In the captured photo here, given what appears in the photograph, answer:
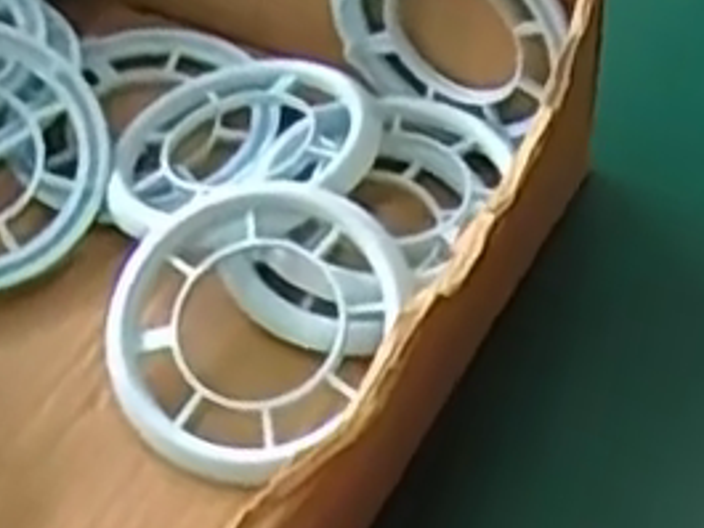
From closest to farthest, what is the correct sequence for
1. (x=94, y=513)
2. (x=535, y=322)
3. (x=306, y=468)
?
(x=306, y=468) → (x=94, y=513) → (x=535, y=322)

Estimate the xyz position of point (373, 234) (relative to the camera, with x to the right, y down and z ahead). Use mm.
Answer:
(4, -6, 286)

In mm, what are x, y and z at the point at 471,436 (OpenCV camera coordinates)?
(23, 33, 289)

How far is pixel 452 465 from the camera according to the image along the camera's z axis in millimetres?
285

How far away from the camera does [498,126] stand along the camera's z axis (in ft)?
1.033

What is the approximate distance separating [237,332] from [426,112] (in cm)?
6.3

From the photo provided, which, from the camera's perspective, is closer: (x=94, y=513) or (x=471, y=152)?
(x=94, y=513)

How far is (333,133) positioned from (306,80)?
1.6 centimetres

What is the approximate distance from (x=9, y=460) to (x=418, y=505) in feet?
0.245

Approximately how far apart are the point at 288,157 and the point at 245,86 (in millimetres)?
28

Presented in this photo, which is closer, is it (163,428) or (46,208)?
(163,428)

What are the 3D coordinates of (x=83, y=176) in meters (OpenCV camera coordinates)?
(-0.054, -0.018, 0.311)

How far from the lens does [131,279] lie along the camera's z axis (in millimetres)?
290

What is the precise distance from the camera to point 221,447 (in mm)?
277

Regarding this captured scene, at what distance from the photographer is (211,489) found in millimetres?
277

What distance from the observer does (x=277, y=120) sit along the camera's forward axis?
328mm

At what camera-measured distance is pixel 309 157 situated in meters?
0.308

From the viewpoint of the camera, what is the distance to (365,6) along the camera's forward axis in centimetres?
31.9

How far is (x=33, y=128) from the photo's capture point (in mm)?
314

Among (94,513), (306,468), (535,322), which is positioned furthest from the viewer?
(535,322)

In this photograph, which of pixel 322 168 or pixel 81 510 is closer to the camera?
pixel 81 510
